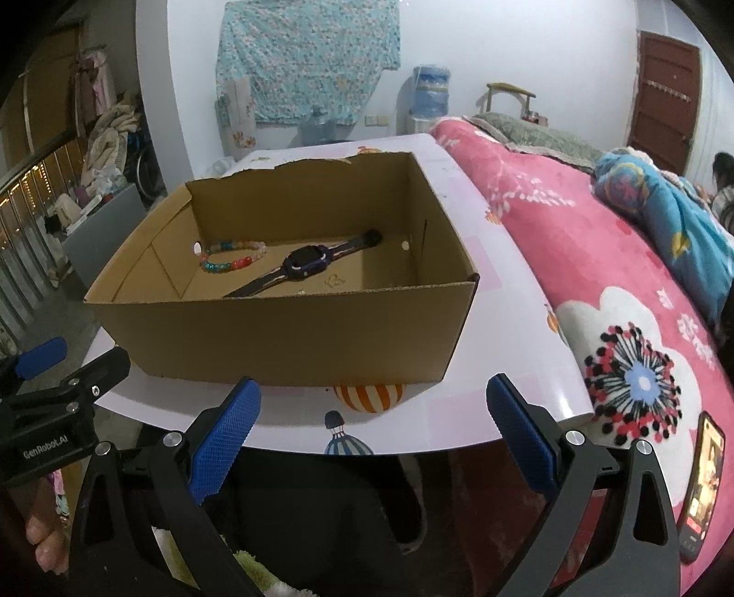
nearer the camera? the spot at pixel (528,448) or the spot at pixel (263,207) spot at pixel (528,448)
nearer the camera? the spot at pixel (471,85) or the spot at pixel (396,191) spot at pixel (396,191)
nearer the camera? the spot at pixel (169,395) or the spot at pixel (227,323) spot at pixel (227,323)
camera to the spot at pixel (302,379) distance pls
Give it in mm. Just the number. 168
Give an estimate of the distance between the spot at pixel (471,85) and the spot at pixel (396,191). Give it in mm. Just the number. 1731
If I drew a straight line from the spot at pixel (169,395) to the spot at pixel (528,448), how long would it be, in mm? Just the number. 241
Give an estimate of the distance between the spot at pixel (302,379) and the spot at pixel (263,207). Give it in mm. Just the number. 197
